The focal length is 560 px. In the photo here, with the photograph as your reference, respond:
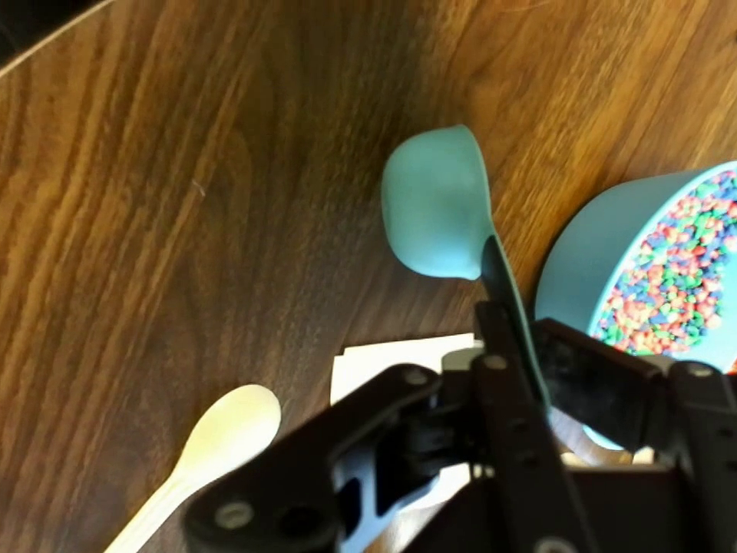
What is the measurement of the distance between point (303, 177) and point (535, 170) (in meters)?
0.129

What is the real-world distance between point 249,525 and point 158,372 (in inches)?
6.52

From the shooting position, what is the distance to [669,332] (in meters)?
0.352

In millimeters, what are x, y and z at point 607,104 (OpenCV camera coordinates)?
(129, -93, 295)

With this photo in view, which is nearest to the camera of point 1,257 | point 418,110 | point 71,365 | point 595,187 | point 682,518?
point 682,518

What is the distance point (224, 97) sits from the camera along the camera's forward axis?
0.203 meters

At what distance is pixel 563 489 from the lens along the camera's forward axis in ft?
0.254

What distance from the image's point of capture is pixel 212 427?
0.827 ft

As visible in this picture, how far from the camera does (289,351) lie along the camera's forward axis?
0.260 metres

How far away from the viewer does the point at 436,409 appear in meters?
0.117

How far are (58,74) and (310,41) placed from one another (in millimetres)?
82

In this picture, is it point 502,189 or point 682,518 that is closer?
point 682,518

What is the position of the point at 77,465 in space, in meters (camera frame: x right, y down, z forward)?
(-0.115, 0.075, 0.234)

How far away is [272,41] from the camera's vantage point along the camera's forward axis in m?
0.203

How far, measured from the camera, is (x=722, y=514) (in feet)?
0.232

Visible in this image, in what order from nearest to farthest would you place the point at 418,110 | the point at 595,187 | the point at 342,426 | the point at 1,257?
the point at 342,426 → the point at 1,257 → the point at 418,110 → the point at 595,187

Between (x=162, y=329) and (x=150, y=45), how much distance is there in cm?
10.4

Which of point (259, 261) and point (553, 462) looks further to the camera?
point (259, 261)

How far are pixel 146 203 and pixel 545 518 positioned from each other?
177mm

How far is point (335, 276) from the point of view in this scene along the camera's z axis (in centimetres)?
25.6

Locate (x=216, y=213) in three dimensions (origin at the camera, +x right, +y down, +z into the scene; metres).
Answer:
(-0.057, -0.024, 0.219)

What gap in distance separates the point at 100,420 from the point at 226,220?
0.307 feet

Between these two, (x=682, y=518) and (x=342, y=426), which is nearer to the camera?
(x=682, y=518)
